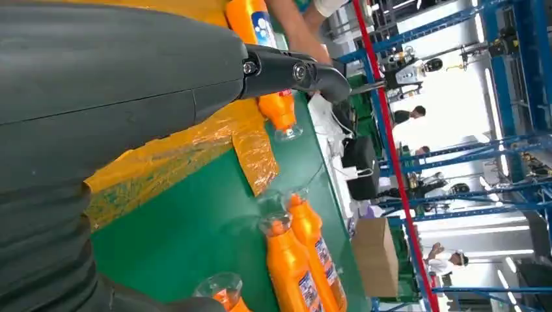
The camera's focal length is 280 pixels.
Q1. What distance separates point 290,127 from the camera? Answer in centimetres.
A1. 56.0

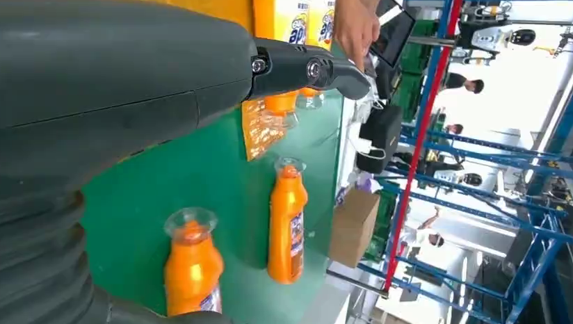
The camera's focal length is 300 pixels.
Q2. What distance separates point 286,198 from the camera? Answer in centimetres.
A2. 55.1

